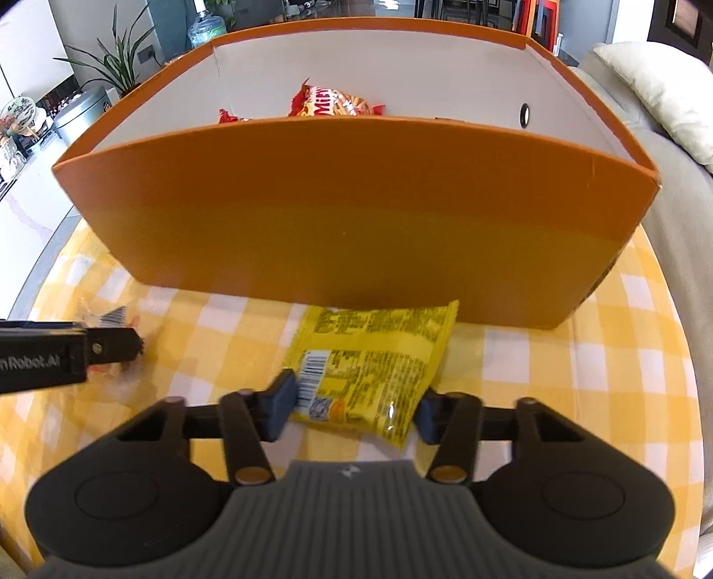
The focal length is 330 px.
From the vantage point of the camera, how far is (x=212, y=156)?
0.367 feet

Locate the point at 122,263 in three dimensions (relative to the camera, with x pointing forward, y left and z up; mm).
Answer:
(192, 160, 26)

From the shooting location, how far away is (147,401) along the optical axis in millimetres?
166

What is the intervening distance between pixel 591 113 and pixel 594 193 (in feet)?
0.259

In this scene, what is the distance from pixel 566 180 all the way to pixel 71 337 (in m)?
0.206

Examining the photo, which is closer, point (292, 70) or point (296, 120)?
point (296, 120)

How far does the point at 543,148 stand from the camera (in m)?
0.087

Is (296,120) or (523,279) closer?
(296,120)

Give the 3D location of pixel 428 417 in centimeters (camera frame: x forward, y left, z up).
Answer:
(10.9, -2.7, -4.1)

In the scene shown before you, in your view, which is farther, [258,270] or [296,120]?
[258,270]

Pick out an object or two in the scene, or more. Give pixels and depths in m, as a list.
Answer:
- orange box [312,201]: 0.125 m
- yellow snack packet [374,352]: 0.148 m

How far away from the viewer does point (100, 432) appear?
0.504 feet

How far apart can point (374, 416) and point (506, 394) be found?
0.248ft

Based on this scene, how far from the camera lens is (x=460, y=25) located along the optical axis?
19.5cm

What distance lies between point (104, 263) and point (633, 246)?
45.2 cm

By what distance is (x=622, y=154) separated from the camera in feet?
0.333

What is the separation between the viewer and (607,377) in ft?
0.498

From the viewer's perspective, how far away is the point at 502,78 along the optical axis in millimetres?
224
